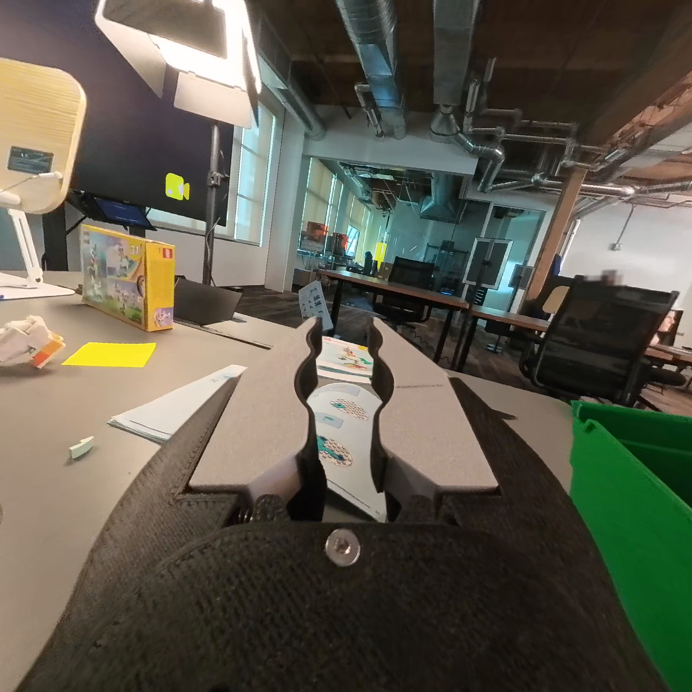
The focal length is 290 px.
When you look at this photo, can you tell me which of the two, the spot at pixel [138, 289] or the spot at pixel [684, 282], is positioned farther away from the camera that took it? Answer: the spot at pixel [684, 282]
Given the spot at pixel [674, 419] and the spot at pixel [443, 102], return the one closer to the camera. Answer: the spot at pixel [674, 419]
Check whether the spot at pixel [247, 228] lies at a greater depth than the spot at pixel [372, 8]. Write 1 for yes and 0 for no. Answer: 1
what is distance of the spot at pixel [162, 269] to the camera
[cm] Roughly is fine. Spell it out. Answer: forty-seven centimetres
